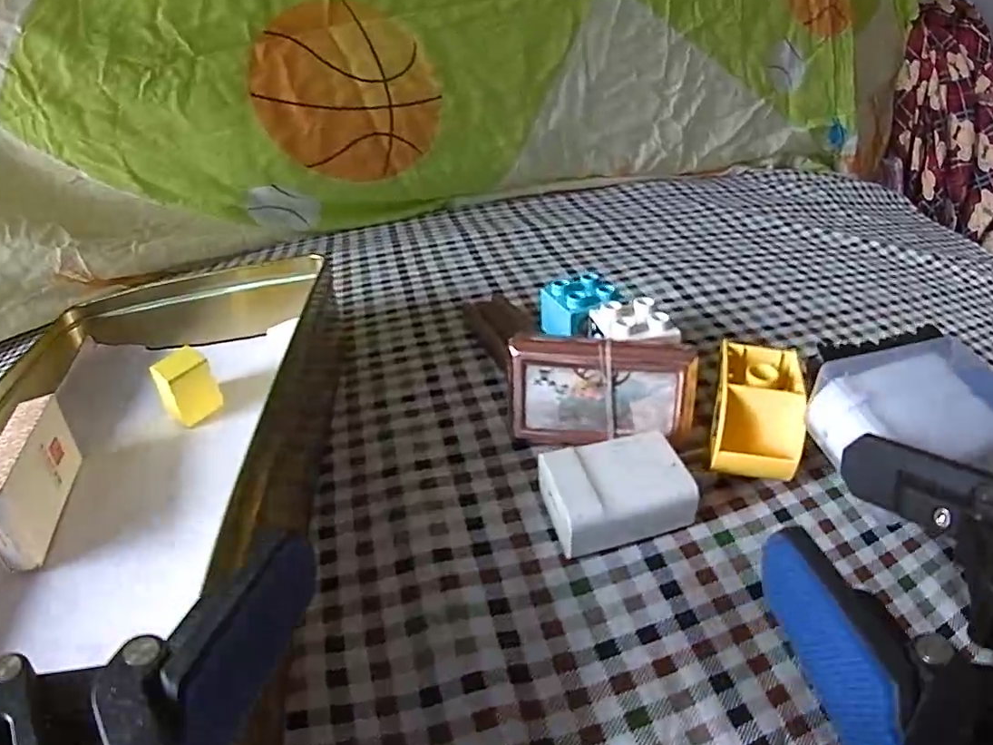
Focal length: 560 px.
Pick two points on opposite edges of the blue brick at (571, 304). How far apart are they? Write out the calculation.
Physical span ≈ 3.2 cm
Opposite edges: (540, 304), (605, 304)
Span in pixels = 605 − 540 = 65 px
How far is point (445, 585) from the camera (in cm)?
16.9
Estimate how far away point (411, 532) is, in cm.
19.0
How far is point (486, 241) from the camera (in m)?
0.425
